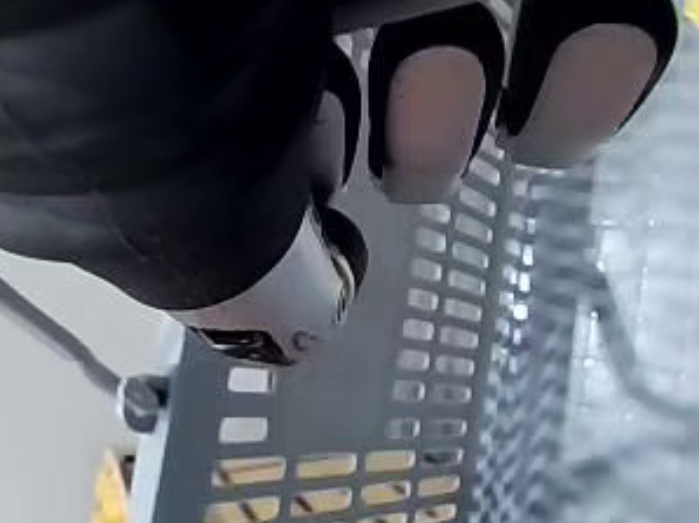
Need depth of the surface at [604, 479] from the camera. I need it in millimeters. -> 325 mm.
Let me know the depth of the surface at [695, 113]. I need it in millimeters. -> 322 mm.
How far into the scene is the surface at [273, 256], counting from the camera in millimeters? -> 91 mm.
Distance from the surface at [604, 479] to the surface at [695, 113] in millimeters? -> 164 mm.
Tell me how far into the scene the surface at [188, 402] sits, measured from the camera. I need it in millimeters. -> 237 mm.
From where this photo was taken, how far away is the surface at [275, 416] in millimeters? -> 269 mm.
